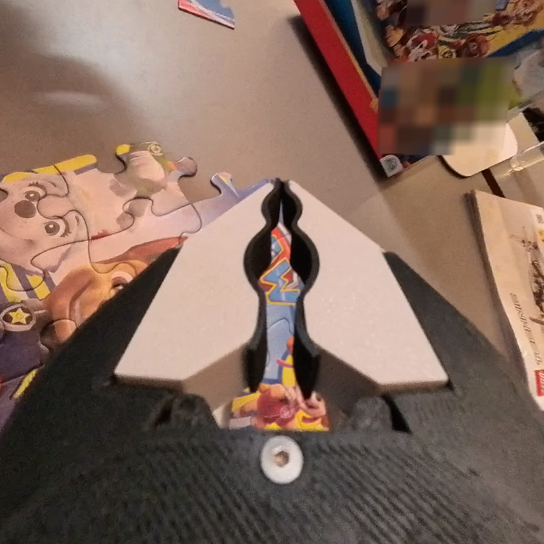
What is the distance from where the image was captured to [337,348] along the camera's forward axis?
72 millimetres

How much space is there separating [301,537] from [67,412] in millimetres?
42

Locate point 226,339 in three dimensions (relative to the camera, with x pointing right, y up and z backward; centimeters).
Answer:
(-0.9, -1.2, -7.5)

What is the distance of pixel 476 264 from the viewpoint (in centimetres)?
32.4

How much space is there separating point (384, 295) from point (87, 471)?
0.204 ft

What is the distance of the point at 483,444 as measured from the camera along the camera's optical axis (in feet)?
0.20

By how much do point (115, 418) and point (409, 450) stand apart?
4.6 centimetres

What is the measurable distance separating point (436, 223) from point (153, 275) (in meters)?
0.29

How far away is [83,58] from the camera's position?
19.8 cm

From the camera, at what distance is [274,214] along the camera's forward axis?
125 mm

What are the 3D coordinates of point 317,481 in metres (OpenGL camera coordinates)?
(0.006, -0.027, -0.053)

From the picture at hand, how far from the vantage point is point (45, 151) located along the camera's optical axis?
0.594ft

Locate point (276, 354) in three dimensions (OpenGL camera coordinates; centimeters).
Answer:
(0.3, -4.5, -21.7)

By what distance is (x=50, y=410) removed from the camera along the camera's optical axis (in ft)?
0.21

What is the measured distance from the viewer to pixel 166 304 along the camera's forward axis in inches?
3.22

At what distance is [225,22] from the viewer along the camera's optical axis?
0.822 feet
